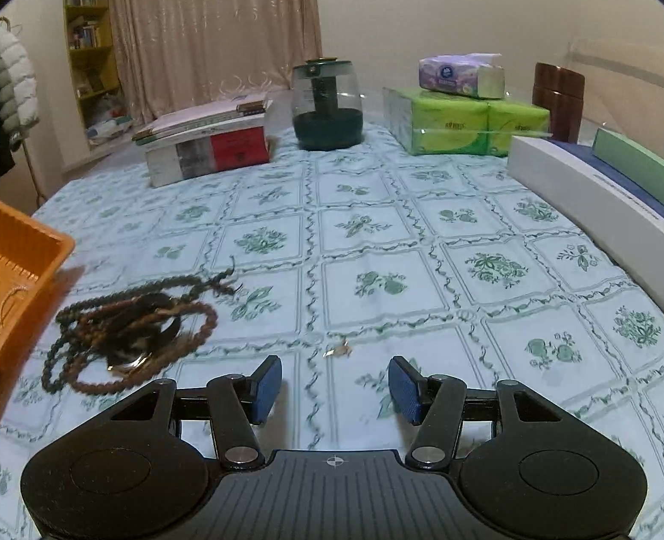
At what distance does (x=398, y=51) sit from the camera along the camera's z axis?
1.10 m

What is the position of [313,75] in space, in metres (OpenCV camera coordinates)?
(-0.030, -0.317, 0.450)

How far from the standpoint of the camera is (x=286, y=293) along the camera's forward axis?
0.24 m

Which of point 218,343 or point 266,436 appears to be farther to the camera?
point 218,343

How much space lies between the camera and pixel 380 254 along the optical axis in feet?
0.85

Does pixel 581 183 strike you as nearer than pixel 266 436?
No

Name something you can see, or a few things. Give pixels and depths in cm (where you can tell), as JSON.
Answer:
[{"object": "brown canister", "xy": [557, 102], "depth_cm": 44.0}, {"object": "dark green glass jar", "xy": [326, 106]}, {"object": "back stand stacked books", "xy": [207, 141], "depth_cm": 47.5}, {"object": "white box", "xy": [591, 200], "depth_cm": 24.6}]

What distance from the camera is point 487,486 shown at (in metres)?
0.04

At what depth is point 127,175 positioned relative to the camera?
1.969 ft

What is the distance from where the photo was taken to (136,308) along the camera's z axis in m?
0.23

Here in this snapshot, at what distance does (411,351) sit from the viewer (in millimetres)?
178

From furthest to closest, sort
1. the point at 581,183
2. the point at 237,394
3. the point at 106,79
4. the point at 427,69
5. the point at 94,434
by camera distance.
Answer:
the point at 106,79 > the point at 427,69 > the point at 581,183 > the point at 237,394 > the point at 94,434

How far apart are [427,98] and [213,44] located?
6.199ft

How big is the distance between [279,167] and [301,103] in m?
0.14

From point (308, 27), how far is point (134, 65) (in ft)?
3.91

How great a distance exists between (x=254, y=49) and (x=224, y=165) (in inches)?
67.34

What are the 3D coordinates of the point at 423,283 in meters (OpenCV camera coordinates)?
(0.066, 0.009, 0.226)

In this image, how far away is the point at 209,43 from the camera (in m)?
1.56
